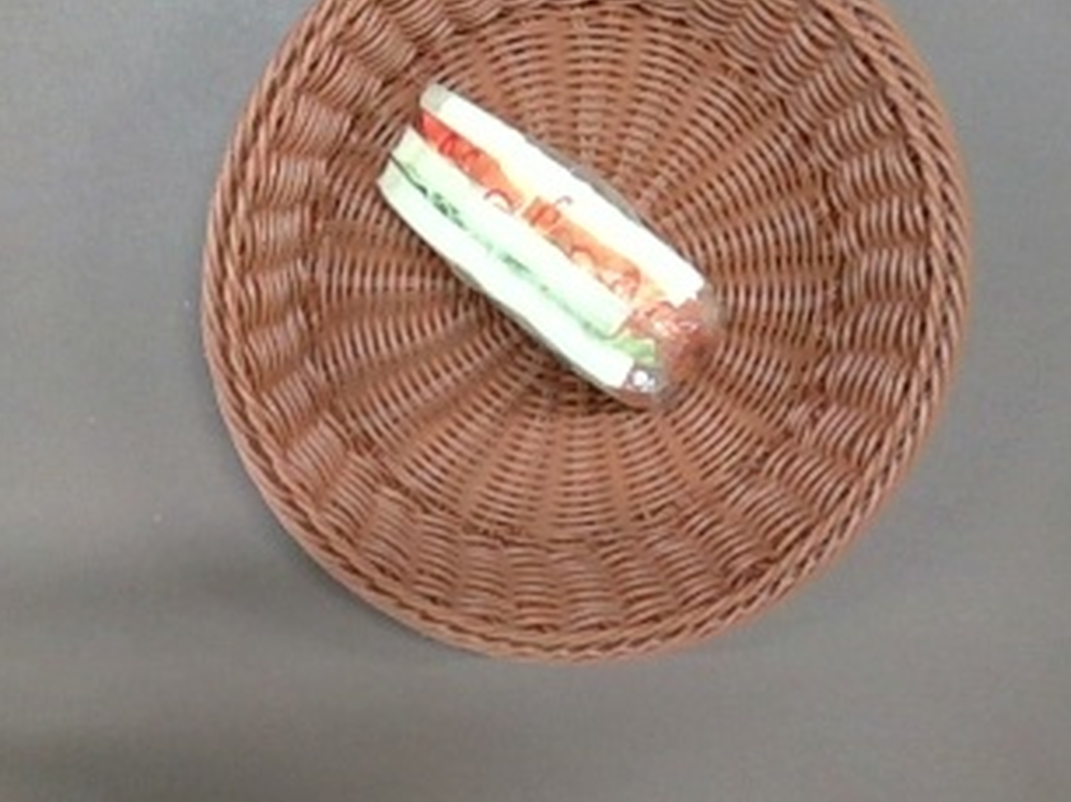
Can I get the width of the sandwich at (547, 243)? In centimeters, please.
Close to 5.2 cm.
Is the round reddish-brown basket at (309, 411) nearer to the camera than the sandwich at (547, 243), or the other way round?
the sandwich
